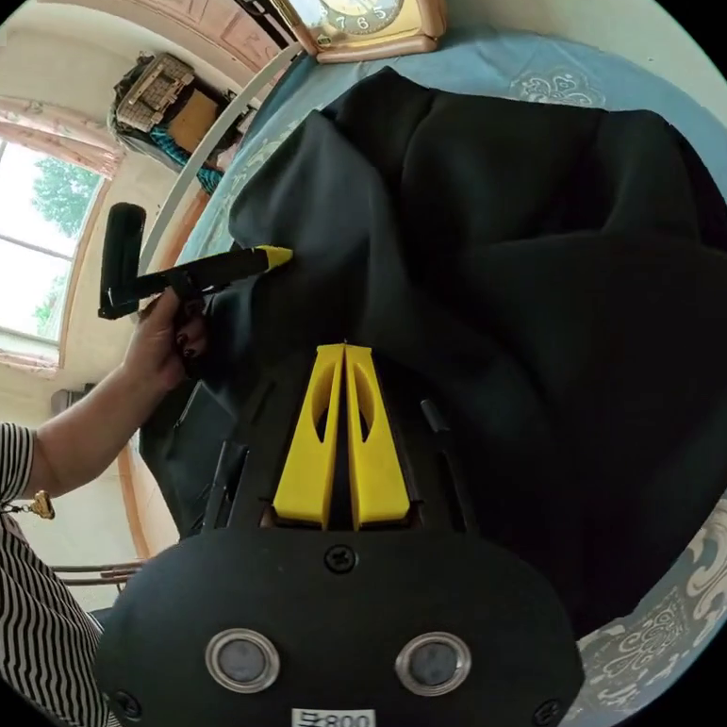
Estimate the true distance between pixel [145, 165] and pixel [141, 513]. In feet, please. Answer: 13.3 feet
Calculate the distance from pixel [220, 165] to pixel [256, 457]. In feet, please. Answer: 7.5 feet
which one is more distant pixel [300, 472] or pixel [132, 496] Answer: Pixel [132, 496]
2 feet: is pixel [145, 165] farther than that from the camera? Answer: Yes
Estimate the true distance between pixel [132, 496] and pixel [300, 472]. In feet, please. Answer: 14.4 feet
